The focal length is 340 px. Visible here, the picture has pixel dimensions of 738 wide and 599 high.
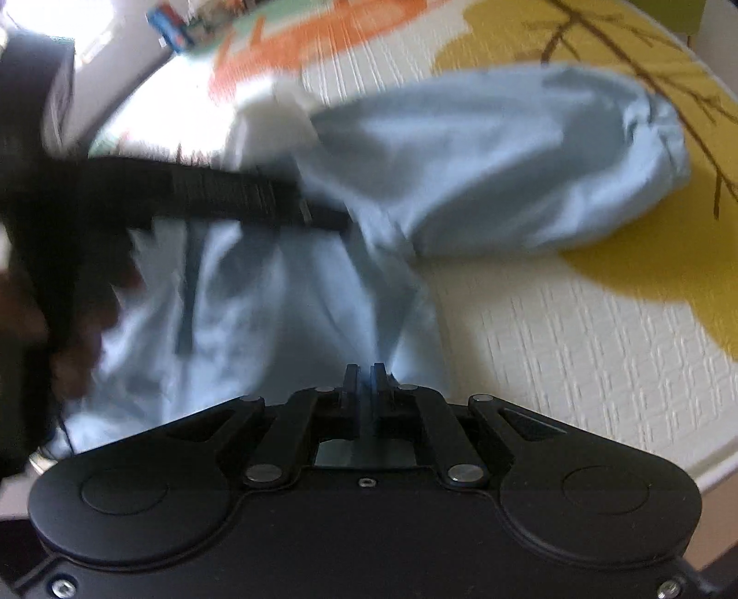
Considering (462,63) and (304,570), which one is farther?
(462,63)

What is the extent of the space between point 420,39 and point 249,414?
0.387m

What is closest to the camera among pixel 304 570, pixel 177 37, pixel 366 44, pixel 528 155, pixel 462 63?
pixel 304 570

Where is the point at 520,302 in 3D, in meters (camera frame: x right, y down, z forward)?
(0.082, 0.006, 0.172)

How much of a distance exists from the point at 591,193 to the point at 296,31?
1.697 feet

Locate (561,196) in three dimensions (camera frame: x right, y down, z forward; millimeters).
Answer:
(99, -49, 152)

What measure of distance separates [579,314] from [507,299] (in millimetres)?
42

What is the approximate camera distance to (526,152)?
14.9 cm

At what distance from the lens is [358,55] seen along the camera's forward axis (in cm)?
32.2

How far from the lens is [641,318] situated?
14.3cm

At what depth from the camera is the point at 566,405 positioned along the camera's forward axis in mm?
144

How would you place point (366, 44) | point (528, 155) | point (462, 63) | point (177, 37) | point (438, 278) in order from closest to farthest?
point (528, 155) < point (438, 278) < point (462, 63) < point (366, 44) < point (177, 37)

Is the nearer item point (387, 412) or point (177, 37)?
point (387, 412)

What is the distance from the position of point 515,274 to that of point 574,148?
0.079 meters

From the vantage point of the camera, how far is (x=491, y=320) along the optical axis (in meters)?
0.175

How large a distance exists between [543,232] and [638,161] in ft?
0.229

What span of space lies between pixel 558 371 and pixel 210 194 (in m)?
0.184

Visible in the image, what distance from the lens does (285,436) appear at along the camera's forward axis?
0.065 m

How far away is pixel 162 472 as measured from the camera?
4.7 centimetres

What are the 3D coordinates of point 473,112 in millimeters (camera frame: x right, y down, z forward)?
(58, -98, 164)

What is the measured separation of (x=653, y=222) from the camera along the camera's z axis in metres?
0.154

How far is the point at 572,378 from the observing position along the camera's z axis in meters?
0.148
